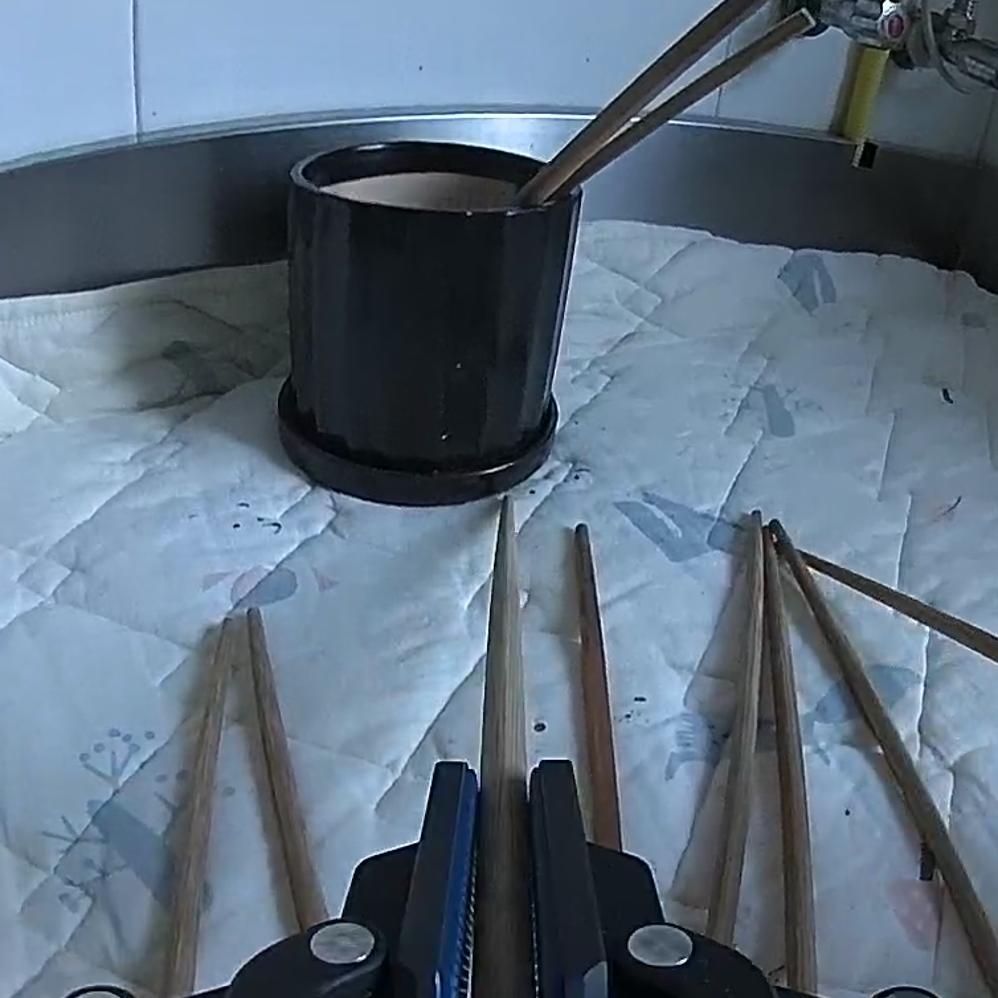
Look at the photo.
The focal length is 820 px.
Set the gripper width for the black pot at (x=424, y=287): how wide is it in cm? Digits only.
9.7
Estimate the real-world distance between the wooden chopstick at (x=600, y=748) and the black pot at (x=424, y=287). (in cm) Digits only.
15.0
